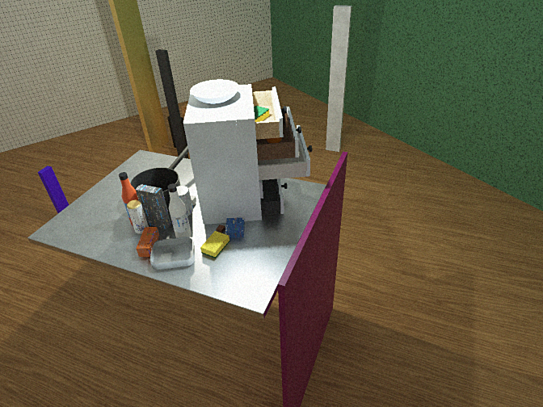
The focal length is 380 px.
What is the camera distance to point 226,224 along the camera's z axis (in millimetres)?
1471

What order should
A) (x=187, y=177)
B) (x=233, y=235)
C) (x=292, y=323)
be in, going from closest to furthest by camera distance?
(x=292, y=323) → (x=233, y=235) → (x=187, y=177)

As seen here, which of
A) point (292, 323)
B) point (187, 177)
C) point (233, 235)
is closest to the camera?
point (292, 323)

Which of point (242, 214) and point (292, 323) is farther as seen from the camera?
point (242, 214)

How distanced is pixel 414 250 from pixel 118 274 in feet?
6.407

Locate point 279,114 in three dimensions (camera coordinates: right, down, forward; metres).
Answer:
(0.025, -0.304, 1.305)

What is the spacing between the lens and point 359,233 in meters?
2.702

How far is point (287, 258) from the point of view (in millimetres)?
1358

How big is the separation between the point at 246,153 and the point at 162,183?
1.787ft

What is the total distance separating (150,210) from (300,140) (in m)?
0.646

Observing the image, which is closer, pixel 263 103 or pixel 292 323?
pixel 292 323

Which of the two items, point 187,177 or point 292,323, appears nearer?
point 292,323

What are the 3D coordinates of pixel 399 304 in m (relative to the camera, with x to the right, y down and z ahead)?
(0.734, 0.578, 2.225)

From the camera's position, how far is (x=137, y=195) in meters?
1.439

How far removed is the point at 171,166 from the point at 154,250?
41.6 cm

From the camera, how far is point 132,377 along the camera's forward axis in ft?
6.314

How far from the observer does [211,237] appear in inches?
55.59

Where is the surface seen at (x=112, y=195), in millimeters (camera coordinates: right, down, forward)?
(-715, -39, 1705)

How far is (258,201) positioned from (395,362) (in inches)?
45.39

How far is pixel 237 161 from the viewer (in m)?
1.357

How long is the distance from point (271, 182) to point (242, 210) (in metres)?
0.272

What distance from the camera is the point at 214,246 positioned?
1.374 metres

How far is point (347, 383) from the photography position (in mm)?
1871
